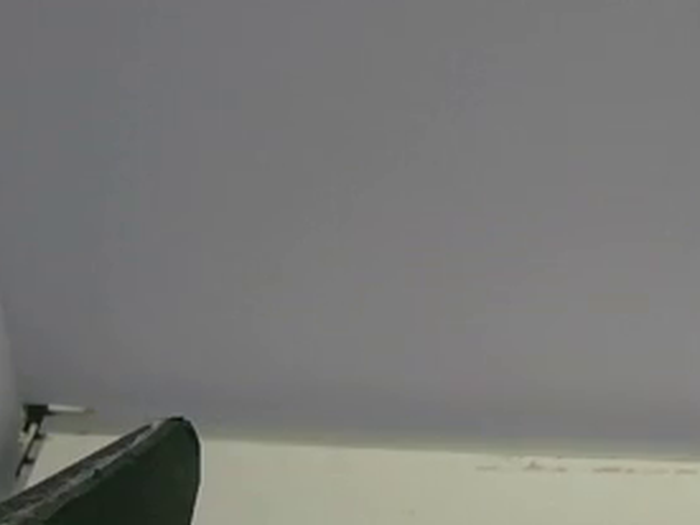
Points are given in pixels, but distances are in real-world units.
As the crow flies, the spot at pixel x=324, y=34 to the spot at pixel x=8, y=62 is 225 mm.
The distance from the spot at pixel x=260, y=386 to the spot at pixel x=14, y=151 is 282 mm.
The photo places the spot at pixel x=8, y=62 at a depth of 763 mm.
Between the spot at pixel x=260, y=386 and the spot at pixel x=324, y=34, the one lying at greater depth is the spot at pixel x=260, y=386.
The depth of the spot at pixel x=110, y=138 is 792 mm.
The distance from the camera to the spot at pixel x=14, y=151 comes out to 803 mm.
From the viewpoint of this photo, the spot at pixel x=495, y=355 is 884 mm away.
